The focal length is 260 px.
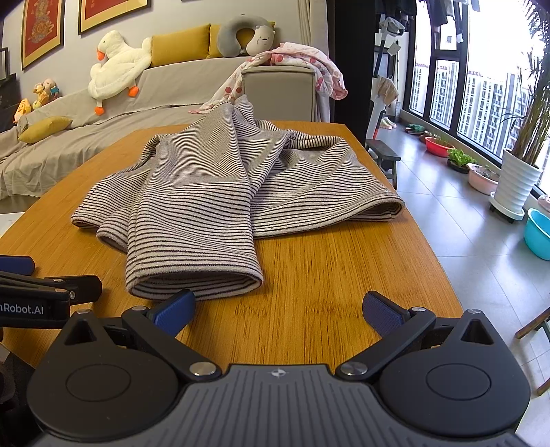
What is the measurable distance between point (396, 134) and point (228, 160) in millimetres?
2995

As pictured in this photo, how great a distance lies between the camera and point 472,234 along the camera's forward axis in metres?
1.11

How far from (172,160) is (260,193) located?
118mm

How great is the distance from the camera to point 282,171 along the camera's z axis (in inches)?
10.85

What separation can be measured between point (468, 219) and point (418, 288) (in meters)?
1.48

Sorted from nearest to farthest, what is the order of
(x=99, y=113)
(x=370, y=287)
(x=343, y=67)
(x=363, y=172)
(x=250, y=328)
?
(x=250, y=328), (x=370, y=287), (x=363, y=172), (x=343, y=67), (x=99, y=113)

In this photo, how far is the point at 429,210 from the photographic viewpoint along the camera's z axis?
4.209 feet

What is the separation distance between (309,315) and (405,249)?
0.11 meters

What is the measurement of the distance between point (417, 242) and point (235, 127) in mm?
269

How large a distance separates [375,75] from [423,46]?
2.27 m

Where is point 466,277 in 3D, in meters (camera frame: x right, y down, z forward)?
(0.804, 0.189, 0.867)

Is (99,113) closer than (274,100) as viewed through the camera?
No

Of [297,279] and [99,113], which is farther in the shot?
[99,113]

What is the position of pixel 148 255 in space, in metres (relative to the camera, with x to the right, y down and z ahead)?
(-0.077, 0.013, 0.138)

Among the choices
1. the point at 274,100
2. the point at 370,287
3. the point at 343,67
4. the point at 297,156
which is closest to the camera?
the point at 370,287

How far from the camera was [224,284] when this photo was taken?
155 millimetres

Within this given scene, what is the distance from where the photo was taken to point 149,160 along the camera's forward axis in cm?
33.5

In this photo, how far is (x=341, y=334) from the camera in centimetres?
13.7

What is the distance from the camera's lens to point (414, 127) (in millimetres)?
2748

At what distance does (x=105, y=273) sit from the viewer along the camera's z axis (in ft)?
0.55

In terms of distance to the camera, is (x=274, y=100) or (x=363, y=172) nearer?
(x=363, y=172)

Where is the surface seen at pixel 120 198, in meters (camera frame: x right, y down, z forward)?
(-0.168, -0.037, 0.234)

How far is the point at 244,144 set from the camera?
0.30 metres
